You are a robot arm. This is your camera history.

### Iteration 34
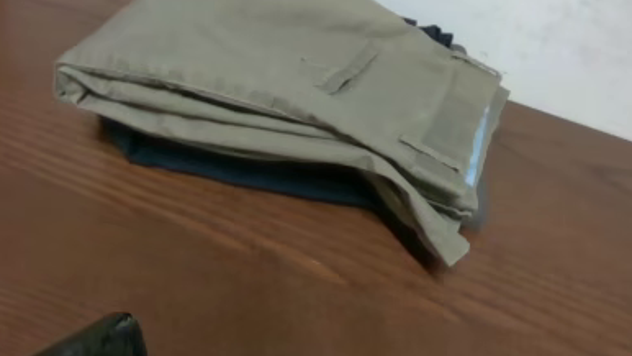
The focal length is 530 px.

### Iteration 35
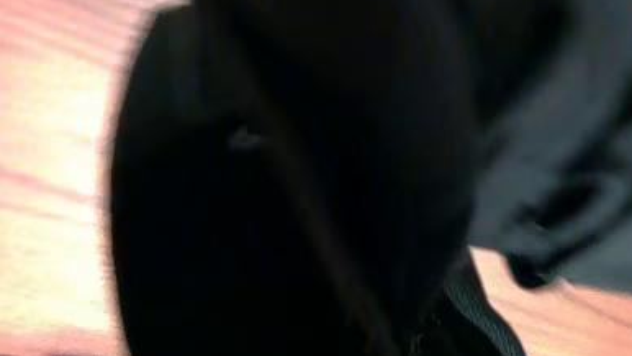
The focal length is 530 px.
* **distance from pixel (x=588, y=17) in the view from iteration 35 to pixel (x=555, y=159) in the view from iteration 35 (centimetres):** 6.8
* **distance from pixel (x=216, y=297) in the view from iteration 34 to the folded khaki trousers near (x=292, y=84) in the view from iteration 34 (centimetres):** 13.6
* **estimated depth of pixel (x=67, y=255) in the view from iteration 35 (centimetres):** 30.5
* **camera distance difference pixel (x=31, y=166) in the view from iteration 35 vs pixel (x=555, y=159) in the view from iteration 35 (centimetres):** 3.7
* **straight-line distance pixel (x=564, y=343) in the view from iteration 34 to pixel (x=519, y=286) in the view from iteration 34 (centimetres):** 4.6
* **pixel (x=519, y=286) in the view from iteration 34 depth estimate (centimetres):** 34.6
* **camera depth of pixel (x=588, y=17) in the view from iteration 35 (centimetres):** 20.9
